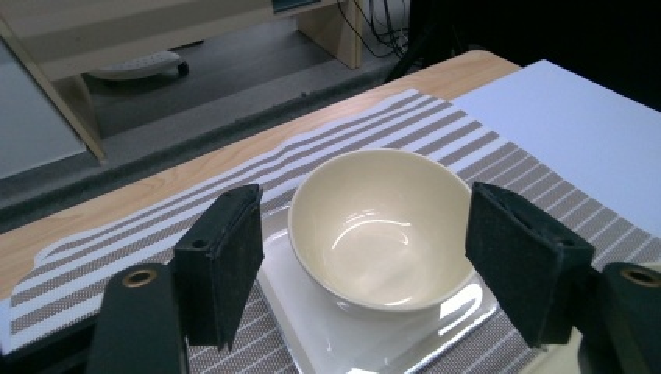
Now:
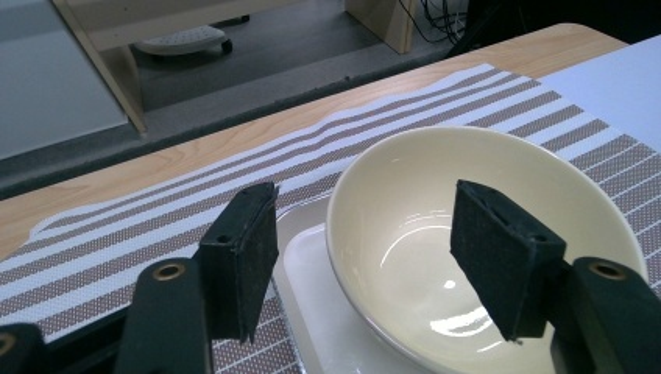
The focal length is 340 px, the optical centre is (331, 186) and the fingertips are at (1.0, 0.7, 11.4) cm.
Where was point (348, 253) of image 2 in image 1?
[306, 249]
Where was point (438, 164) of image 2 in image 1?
[369, 176]
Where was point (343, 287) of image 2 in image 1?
[308, 272]
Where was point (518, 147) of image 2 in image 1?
[421, 163]
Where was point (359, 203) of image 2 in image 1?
[312, 210]
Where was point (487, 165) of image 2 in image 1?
[402, 177]
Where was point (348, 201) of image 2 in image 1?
[303, 209]
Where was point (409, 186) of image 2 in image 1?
[347, 193]
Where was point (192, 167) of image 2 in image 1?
[173, 191]
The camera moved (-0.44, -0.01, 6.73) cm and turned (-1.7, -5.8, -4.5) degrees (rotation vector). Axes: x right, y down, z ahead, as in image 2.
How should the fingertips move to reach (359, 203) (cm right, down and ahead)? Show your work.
Same point in image 1: (312, 210)
Lens distortion: small
Without the rotation = (312, 210) rotated by (1.7, 5.8, 4.5) degrees = (345, 200)
Disparity in x = 345 - 359 = -14 px
Pixels from centre = 345 - 331 = 14 px
Depth = (focal length * move right - pixels from centre * move ahead) / disparity = (340 * (-0.44) - 14 * 6.73) / (-14) = (-149.6 - 94.22) / (-14) = -243.82 / (-14) = 17.4 cm
Right of the camera = (x - centre x) * depth / focal length = (359 - 331) * 17.4 / 340 = 1.4 cm
Down from the camera = (y - centre y) * depth / focal length = (203 - 186) * 17.4 / 340 = 0.9 cm
Offset = (right, down, depth) - fingertips = (1.4, 0.9, 17.4) - (1.0, 0.7, 11.4) = (0.4, 0.2, 6.0) cm
Would the fingertips close on that exact spot? no
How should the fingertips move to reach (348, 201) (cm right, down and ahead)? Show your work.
Same point in image 1: (303, 209)
Lens distortion: small
Without the rotation = (303, 209) rotated by (1.7, 5.8, 4.5) degrees = (336, 198)
Disparity in x = 336 - 348 = -12 px
Pixels from centre = 336 - 331 = 5 px
Depth = (focal length * move right - pixels from centre * move ahead) / disparity = (340 * (-0.44) - 5 * 6.73) / (-12) = (-149.6 - 33.65) / (-12) = -183.25 / (-12) = 15.3 cm
Right of the camera = (x - centre x) * depth / focal length = (348 - 331) * 15.3 / 340 = 0.8 cm
Down from the camera = (y - centre y) * depth / focal length = (201 - 186) * 15.3 / 340 = 0.7 cm
Offset = (right, down, depth) - fingertips = (0.8, 0.7, 15.3) - (1.0, 0.7, 11.4) = (-0.2, 0.0, 3.9) cm
Would the fingertips close on that exact spot? no
